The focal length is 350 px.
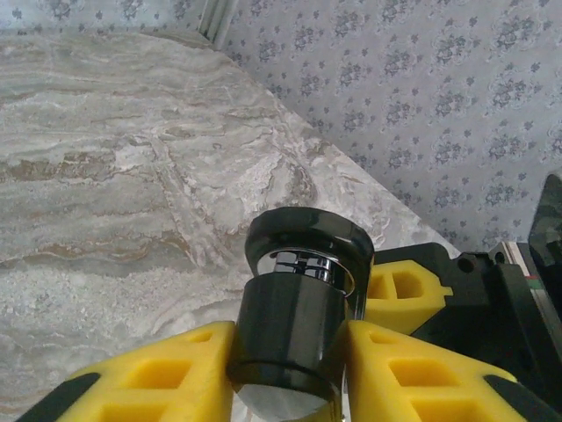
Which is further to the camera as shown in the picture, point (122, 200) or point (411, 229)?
point (411, 229)

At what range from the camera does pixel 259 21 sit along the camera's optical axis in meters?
0.692

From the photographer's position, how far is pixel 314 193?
515 mm

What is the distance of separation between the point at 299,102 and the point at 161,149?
38.3 cm

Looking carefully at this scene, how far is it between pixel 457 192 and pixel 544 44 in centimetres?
25.8

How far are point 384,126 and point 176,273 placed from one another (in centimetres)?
49.3

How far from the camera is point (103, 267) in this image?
0.970 ft

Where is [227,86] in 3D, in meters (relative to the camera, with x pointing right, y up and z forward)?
(-0.100, 0.217, 0.599)

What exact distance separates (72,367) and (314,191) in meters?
0.367

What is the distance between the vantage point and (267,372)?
2.78 inches

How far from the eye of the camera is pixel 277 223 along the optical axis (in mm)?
89

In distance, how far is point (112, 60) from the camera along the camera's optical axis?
1.615 ft

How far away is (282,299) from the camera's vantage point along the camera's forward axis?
79mm

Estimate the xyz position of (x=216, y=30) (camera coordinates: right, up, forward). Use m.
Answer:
(-0.147, 0.385, 0.728)

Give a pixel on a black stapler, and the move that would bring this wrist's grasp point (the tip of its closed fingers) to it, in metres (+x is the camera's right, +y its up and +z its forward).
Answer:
(299, 325), offset (0.002, 0.010, -0.018)

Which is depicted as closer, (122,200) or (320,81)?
(122,200)

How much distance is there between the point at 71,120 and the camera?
1.261 feet

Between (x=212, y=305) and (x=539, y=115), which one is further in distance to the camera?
(x=539, y=115)
